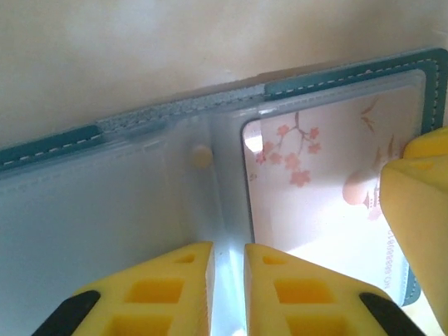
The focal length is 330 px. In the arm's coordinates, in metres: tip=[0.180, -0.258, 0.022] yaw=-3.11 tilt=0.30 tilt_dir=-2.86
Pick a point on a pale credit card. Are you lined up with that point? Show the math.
Pale credit card: at (323, 161)
Spot straight below the gripper: (226, 252)
Offset right in the image ≈ 0.028 m
Offset up in the image ≈ 0.026 m
Image right, in the arm's axes = (cos(yaw), sin(yaw)) = (cos(-3.11), sin(-3.11)) = (-1.000, -0.032)
Image up, in the arm's axes = (-sin(yaw), cos(yaw)) = (0.032, -1.000)
Move = offset right · image right + offset up · image up = 0.028 · (-1.000, -0.032) + 0.026 · (0.032, -1.000) = (-0.027, -0.027) m
Goal = tip + move = (0.180, -0.258) + (-0.027, -0.027) = (0.153, -0.285) m
Length of the move = √((-0.027)² + (-0.027)²) = 0.038 m
Lined up (within 0.02 m)? 0.038 ≥ 0.02, so no
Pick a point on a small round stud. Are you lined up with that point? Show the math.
Small round stud: at (203, 156)
Spot straight below the gripper: (226, 252)
Offset right in the image ≈ -0.005 m
Offset up in the image ≈ 0.031 m
Image right, in the arm's axes = (cos(yaw), sin(yaw)) = (cos(-3.11), sin(-3.11)) = (-1.000, -0.032)
Image up, in the arm's axes = (-sin(yaw), cos(yaw)) = (0.032, -1.000)
Move = offset right · image right + offset up · image up = -0.005 · (-1.000, -0.032) + 0.031 · (0.032, -1.000) = (0.006, -0.031) m
Goal = tip + move = (0.180, -0.258) + (0.006, -0.031) = (0.186, -0.289) m
Length of the move = √(0.006² + (-0.031)²) = 0.032 m
Lined up (within 0.02 m)? 0.032 ≥ 0.02, so no
